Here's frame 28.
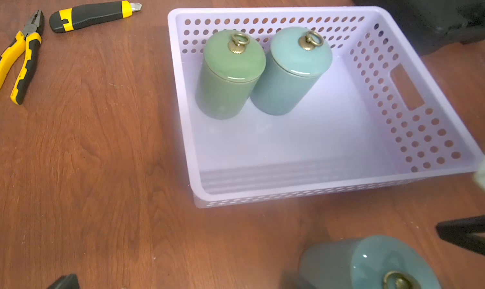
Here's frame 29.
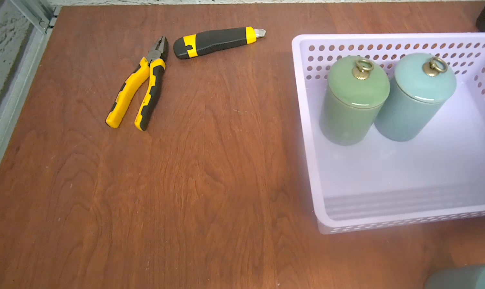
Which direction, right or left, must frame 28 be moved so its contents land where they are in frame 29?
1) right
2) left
1
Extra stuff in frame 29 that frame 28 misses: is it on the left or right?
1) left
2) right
1
